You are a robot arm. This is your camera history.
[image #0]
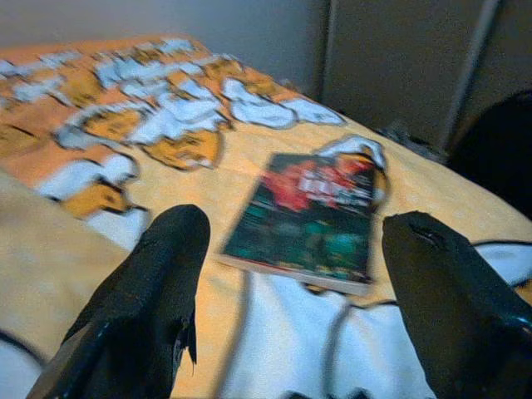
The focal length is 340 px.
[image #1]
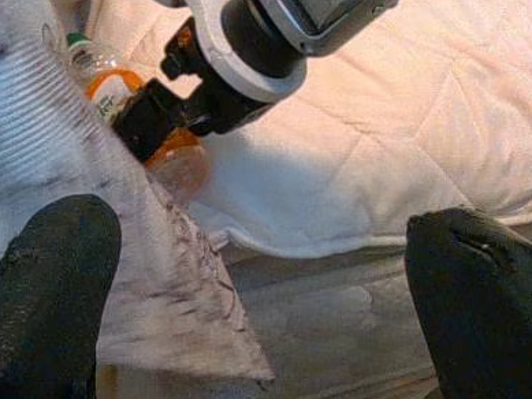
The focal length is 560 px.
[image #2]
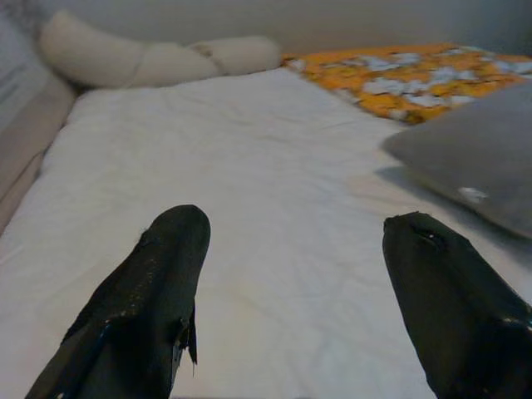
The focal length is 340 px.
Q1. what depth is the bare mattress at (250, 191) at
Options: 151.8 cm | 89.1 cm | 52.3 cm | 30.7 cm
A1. 52.3 cm

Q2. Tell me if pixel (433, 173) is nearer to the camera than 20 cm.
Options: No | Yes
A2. No

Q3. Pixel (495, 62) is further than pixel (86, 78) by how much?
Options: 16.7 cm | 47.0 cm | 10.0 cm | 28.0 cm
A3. 16.7 cm

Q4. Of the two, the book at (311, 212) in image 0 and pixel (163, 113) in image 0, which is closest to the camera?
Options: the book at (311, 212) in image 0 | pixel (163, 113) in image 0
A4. the book at (311, 212) in image 0

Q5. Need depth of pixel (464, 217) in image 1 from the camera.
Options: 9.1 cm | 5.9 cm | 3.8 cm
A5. 9.1 cm

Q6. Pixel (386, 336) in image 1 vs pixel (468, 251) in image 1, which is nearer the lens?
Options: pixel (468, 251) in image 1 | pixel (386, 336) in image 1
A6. pixel (468, 251) in image 1

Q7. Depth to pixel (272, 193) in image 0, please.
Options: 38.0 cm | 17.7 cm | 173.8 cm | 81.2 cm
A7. 38.0 cm

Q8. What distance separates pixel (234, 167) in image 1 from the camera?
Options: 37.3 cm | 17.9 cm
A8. 37.3 cm

